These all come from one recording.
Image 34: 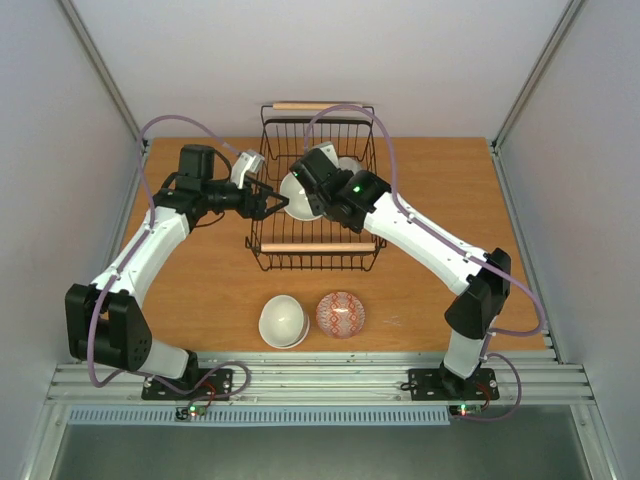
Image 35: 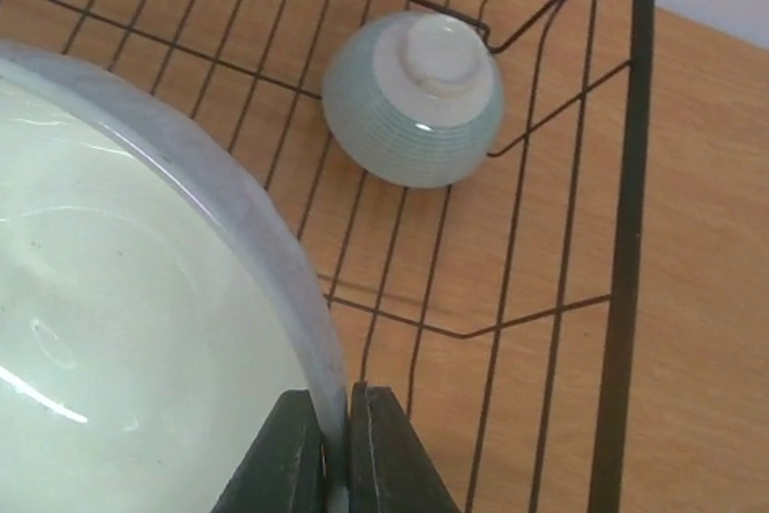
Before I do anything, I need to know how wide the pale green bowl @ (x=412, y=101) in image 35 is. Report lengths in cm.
10.3

